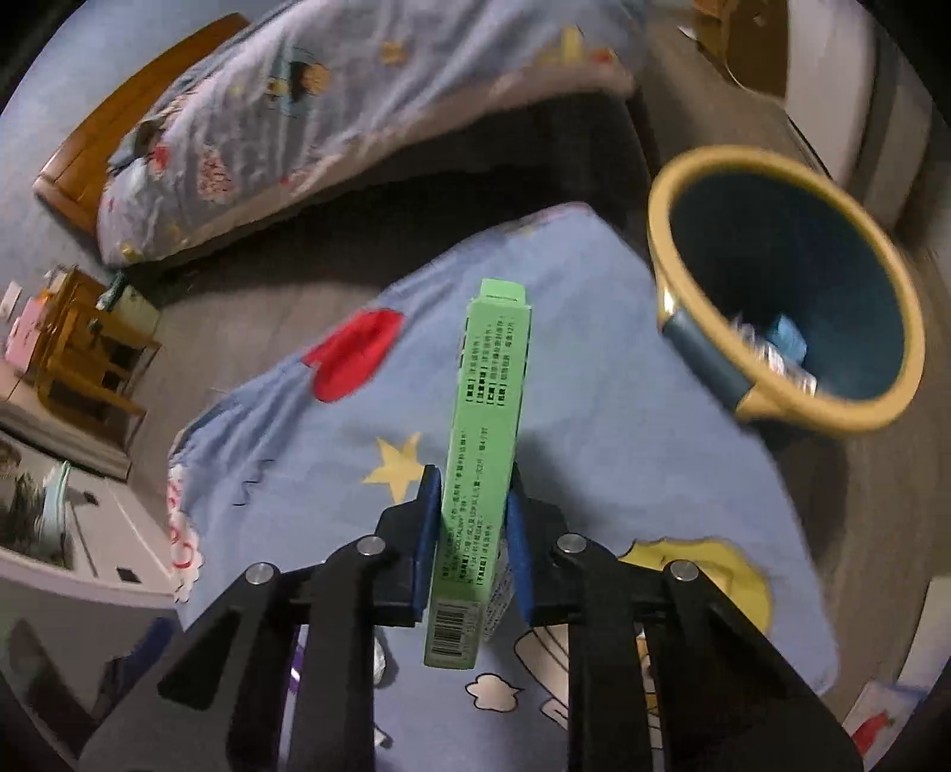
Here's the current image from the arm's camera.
Wider than 0.8 centimetres? I mean the green medicine box at pixel (480,459). Write 1 for yes and 0 for no.
1

What's nearer the camera in this picture, the green medicine box at pixel (480,459) or the blue cartoon-print cloth at pixel (279,475)?
The green medicine box.

